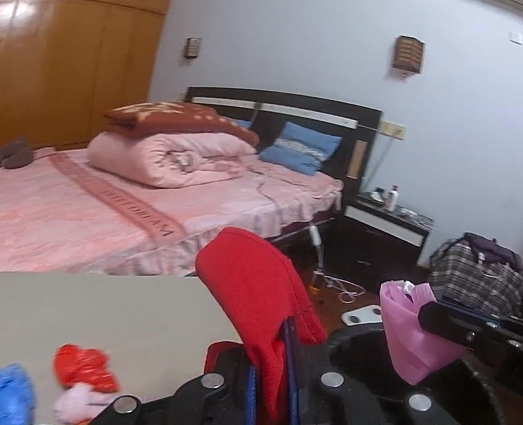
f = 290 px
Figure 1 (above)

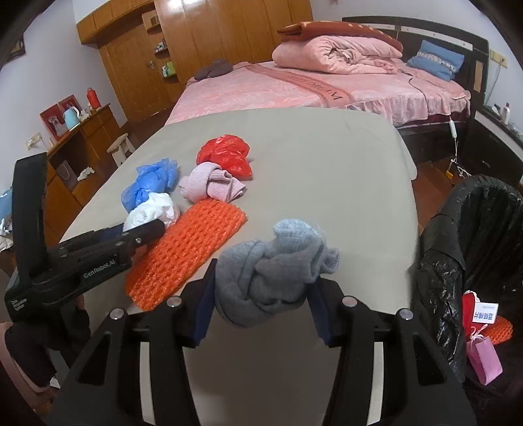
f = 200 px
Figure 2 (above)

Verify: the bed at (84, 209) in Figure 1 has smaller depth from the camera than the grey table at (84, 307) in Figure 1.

No.

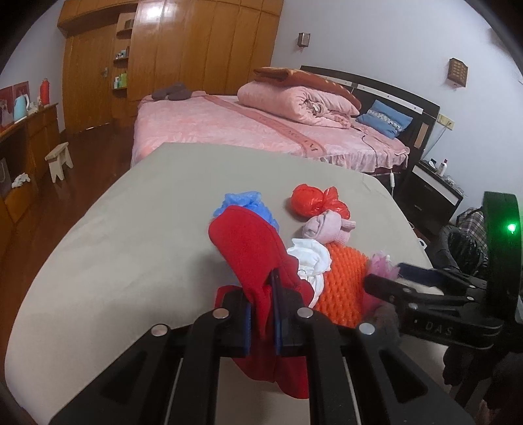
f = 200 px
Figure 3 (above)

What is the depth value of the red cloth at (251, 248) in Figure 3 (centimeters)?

Approximately 11.3 centimeters.

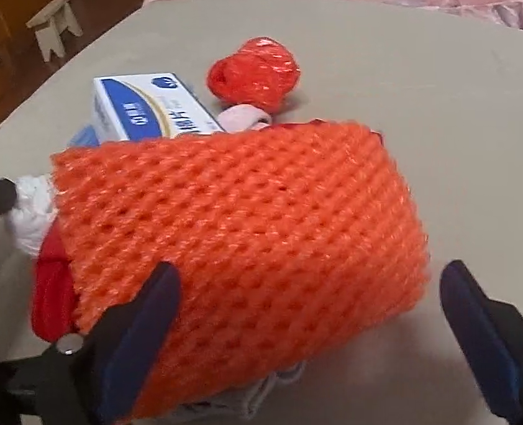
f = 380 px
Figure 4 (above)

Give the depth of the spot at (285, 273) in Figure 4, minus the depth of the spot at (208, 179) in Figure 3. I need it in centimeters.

-18.6 centimeters.

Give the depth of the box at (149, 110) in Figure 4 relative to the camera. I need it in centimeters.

Approximately 19.2 centimeters.

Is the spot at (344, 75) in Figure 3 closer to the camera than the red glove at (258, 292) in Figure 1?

No.

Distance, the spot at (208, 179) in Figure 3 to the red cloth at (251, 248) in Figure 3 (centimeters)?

Approximately 23.3 centimeters.

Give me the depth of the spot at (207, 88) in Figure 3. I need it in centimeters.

Approximately 249.2 centimeters.

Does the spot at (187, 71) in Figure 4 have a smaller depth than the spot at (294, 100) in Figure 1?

Yes.

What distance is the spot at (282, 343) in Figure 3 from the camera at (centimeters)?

Approximately 6.4 centimeters.

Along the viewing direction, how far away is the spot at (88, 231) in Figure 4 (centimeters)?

Approximately 12.4 centimeters.

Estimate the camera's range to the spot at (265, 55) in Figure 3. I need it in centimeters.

Approximately 249.5 centimeters.

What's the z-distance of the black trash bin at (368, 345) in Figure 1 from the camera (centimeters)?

Approximately 38.8 centimeters.

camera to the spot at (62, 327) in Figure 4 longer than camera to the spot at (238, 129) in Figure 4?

No.

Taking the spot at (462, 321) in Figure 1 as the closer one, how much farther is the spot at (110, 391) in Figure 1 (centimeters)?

Approximately 10.3 centimeters.

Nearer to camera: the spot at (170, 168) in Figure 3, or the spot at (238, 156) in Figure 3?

The spot at (170, 168) in Figure 3.

